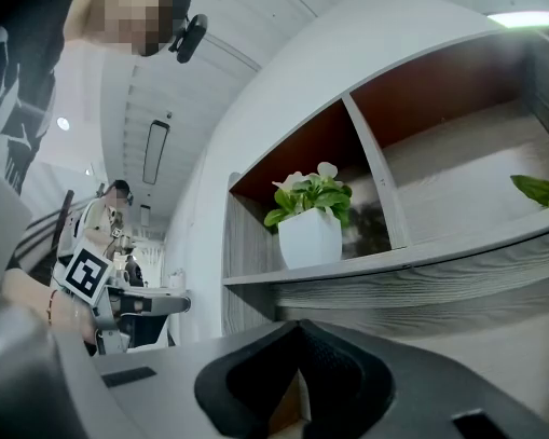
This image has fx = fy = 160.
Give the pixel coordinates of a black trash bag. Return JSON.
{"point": null}

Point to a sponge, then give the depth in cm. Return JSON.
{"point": null, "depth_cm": null}

Do you see a pot anywhere? Return JSON.
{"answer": true}

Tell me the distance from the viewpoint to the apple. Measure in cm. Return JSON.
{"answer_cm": null}

